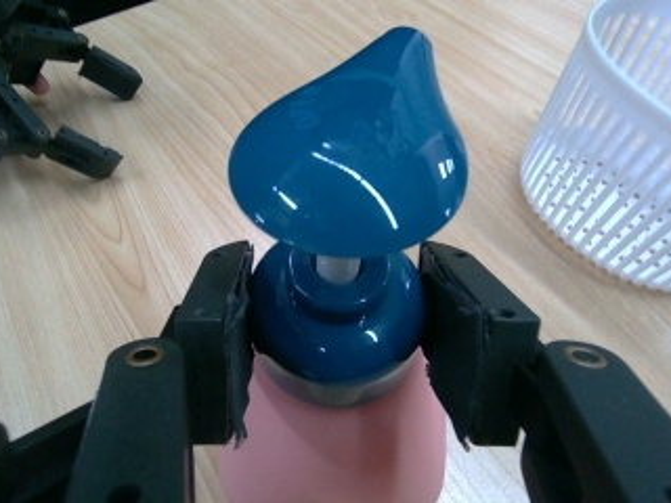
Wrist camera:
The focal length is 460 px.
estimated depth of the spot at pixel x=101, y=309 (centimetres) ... 23
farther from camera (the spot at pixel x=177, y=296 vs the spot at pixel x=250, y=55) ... spot at pixel x=250, y=55
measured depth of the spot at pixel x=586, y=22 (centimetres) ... 22
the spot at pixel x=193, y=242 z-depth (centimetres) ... 26
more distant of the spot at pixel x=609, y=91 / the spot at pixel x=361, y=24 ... spot at pixel x=361, y=24
